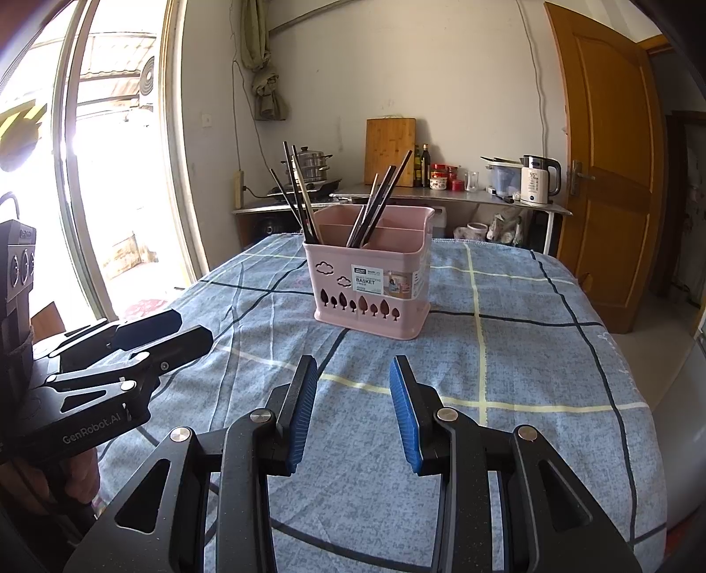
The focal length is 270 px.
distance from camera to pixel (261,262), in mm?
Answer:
about 583 millimeters
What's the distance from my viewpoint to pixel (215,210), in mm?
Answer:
about 1364 millimeters
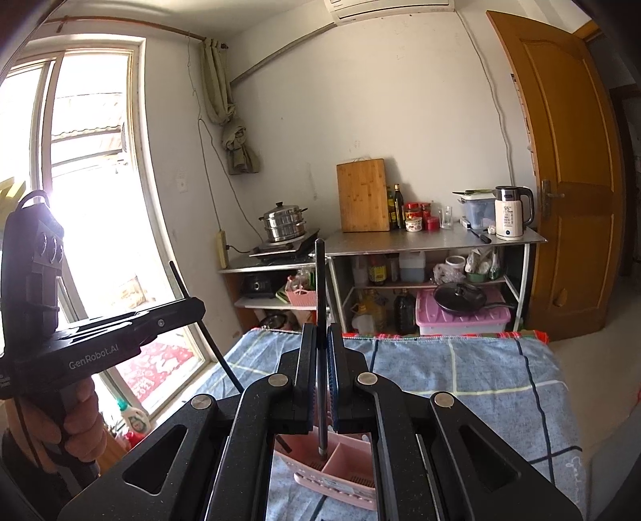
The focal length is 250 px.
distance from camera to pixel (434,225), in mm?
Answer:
about 1278 millimeters
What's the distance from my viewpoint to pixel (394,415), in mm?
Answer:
about 60 millimeters
